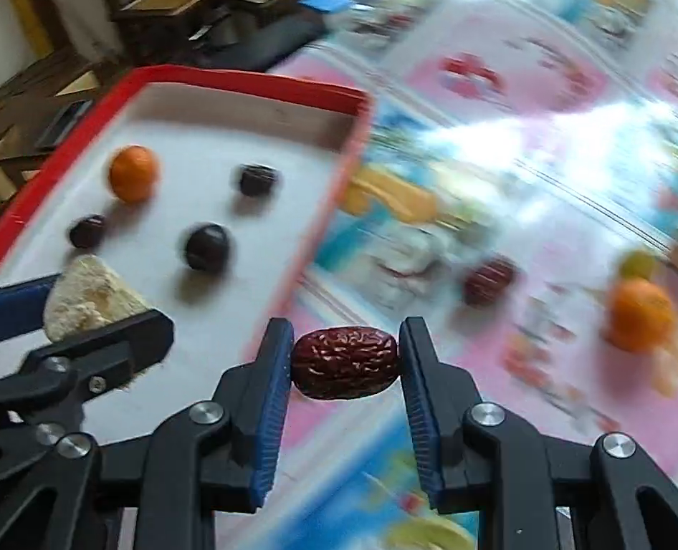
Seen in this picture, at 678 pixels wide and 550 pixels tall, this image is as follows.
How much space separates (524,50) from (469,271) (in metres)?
0.20

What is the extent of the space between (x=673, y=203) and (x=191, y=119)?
13.39 inches

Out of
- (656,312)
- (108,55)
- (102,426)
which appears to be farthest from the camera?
(108,55)

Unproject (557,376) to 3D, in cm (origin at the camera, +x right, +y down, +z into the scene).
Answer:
(10.0, 4.9, 18.3)

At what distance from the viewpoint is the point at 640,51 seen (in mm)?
277

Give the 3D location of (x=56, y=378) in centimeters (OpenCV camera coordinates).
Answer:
(-6.8, 2.7, 9.0)

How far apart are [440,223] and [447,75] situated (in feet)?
0.42

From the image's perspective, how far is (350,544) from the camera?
0.517 feet

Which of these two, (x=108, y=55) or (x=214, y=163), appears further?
(x=108, y=55)

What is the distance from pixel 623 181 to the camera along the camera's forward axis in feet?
0.77

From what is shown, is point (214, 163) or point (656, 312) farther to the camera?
point (214, 163)

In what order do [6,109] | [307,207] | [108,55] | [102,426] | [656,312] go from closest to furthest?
[656,312] → [102,426] → [307,207] → [6,109] → [108,55]

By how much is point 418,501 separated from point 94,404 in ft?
0.52

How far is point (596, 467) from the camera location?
0.07 meters

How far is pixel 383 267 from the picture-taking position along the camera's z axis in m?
0.23

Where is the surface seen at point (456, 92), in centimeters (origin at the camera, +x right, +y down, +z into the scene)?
(8.4, -12.7, 28.5)

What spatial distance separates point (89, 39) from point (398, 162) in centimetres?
203.9

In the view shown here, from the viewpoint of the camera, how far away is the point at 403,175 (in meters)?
0.26

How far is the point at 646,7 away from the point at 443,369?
0.42 m

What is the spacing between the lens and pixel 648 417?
0.530 feet

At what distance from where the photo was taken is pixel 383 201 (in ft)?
0.82

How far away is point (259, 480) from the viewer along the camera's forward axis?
73 millimetres

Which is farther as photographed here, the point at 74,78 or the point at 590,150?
the point at 74,78
